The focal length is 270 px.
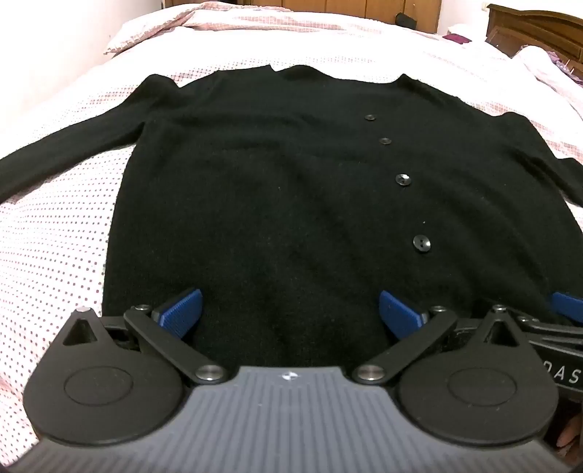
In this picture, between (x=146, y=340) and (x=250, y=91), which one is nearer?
(x=146, y=340)

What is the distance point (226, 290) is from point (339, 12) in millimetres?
2911

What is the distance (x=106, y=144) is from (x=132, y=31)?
956mm

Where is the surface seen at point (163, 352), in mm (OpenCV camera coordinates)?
(-38, 37, 69)

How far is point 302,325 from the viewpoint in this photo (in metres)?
0.122

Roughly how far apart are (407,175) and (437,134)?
0.106m

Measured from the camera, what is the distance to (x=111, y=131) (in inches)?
8.97

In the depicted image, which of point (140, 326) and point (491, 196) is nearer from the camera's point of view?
point (140, 326)

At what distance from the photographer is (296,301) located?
0.425 feet

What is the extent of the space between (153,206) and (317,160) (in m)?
0.122

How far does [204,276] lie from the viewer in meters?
0.139

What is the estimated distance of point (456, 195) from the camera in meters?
0.184

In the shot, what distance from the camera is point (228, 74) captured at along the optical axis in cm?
32.7

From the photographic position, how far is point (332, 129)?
0.787 ft

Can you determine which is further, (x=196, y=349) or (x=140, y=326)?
(x=196, y=349)

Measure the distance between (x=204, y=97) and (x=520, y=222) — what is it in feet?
1.146

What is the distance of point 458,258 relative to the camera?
151 millimetres

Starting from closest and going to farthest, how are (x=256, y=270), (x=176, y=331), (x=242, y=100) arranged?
1. (x=176, y=331)
2. (x=256, y=270)
3. (x=242, y=100)

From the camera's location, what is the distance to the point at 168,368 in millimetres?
61

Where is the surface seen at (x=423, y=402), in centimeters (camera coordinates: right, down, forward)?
(3.0, 4.0, 4.7)

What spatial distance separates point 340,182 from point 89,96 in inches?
17.36

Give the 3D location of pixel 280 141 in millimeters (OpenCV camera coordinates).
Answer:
(-9, -71, 214)

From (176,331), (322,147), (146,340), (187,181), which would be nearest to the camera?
(146,340)
